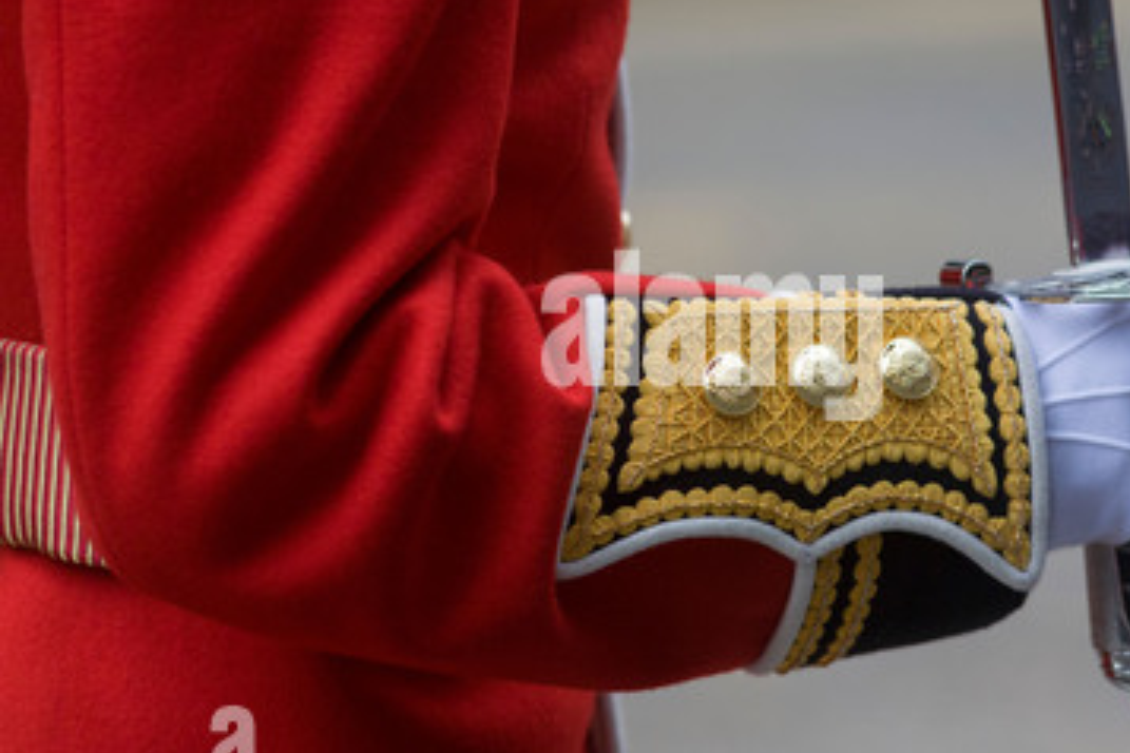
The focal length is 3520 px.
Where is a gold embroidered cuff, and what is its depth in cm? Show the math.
Location: (808, 441)
Edge pixels: (593, 435), (1030, 454)
Size in the image = sqrt((1030 - 593)^2 + (454 - 435)^2) = 437 px
Physical size ≈ 15.5 cm
Distance = focal length * physical size / size in the image = 3520 * 15.5 / 437 = 124.9 cm
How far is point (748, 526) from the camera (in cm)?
123.4
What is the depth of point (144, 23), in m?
1.168
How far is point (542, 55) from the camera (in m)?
1.306
